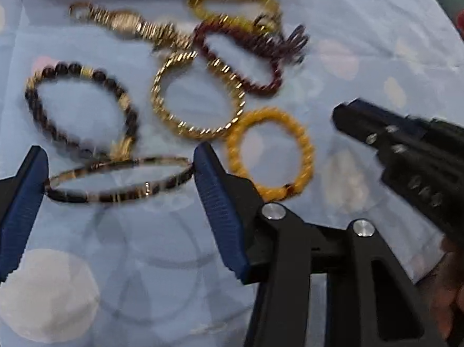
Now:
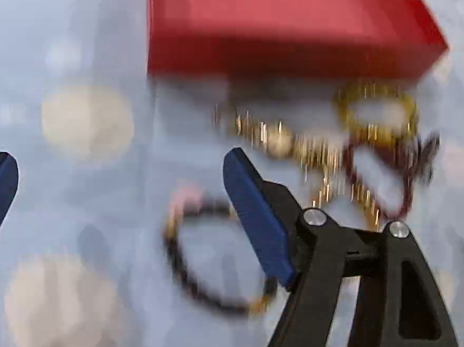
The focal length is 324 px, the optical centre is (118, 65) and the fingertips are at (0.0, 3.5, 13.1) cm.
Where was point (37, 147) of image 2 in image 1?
out of view
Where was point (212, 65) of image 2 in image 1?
out of view
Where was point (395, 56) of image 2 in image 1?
out of view
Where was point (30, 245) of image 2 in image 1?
out of view
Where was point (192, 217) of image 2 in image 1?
[50, 77]
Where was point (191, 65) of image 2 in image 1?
out of view
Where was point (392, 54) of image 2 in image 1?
out of view
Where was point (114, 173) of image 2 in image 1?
out of view
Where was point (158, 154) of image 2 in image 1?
[23, 38]
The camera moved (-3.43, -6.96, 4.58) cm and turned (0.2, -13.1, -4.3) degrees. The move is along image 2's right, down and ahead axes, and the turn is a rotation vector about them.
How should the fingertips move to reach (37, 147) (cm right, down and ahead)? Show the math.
Match in image 1: out of view, so can't triangulate
Depth by eye ≈ 17.4 cm
Right of the camera ≈ -4.5 cm
Down from the camera ≈ 4.6 cm
From the fingertips = (right, down, depth) − fingertips = (-4.5, 4.6, 17.4) − (0.0, 3.5, 13.1) = (-4.5, 1.1, 4.3) cm
Between the fingers? no
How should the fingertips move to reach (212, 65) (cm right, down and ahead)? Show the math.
Match in image 1: out of view, so can't triangulate
Depth by eye ≈ 18.4 cm
Right of the camera ≈ 5.5 cm
Down from the camera ≈ 0.0 cm
From the fingertips = (right, down, depth) − fingertips = (5.5, 0.0, 18.4) − (0.0, 3.5, 13.1) = (5.5, -3.5, 5.3) cm
Between the fingers? no
